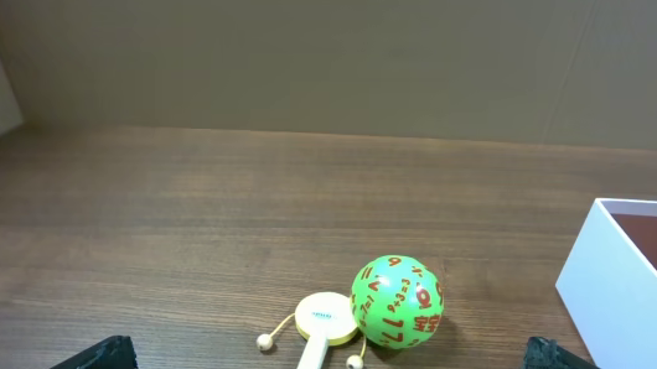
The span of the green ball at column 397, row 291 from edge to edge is 6.2 cm.
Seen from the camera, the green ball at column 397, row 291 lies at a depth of 26.2 cm.
